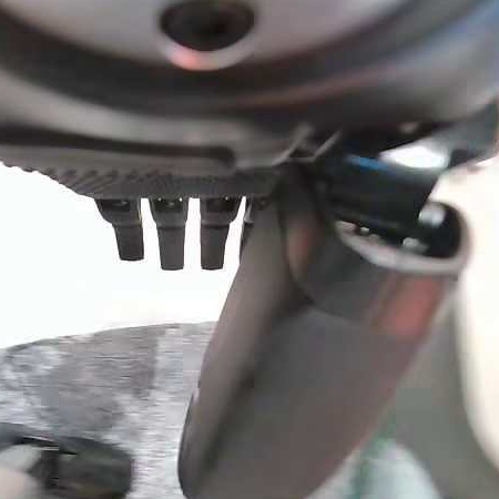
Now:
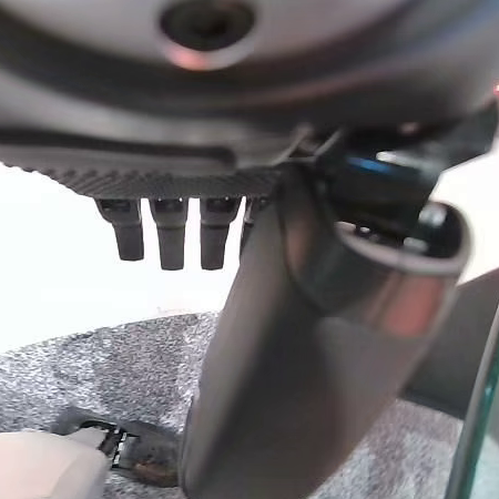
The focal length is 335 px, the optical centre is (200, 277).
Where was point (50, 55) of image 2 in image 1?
on the gripper
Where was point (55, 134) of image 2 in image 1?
on the gripper
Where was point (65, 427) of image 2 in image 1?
out of view
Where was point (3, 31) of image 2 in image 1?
on the gripper
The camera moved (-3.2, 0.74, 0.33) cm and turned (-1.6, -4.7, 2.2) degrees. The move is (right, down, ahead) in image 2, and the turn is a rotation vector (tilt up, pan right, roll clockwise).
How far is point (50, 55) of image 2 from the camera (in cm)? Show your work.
Match in image 1: it moves with the camera, so can't triangulate
Depth ~ 4.7 cm
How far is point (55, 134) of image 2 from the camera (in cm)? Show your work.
Match in image 1: it moves with the camera, so can't triangulate
Depth ~ 5.5 cm
